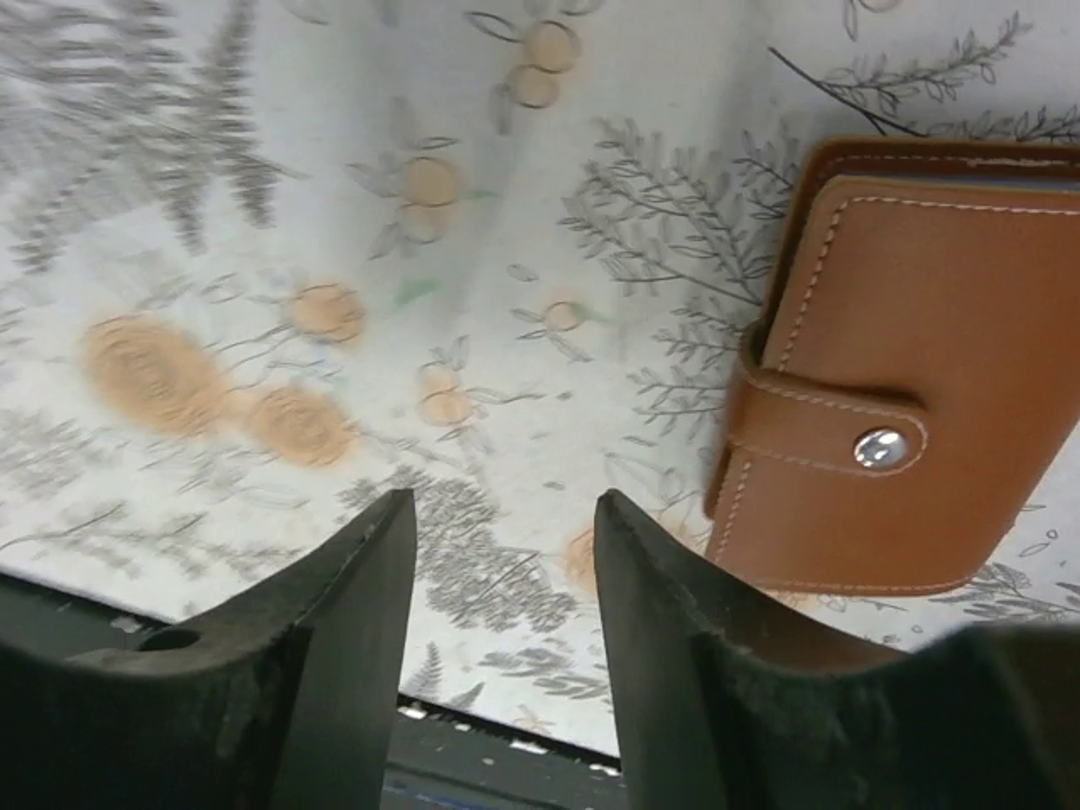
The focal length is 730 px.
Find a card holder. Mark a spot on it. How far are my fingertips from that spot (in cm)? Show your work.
Where the fingertips would meet: at (502, 503), depth ≈ 14.9 cm
Card holder: at (984, 257), depth ≈ 12.3 cm
Forward = object depth − fingertip depth = 12.3 − 14.9 = -2.6 cm
Right of the fingertips ≈ 8.2 cm
Down from the fingertips ≈ -4.5 cm
Straight-line distance = √(forward² + right² + down²) = √((-2.6)² + 8.2² + (-4.5)²) = 9.7 cm
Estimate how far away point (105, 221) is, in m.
0.169
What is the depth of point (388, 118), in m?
0.149
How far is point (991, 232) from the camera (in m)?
0.121
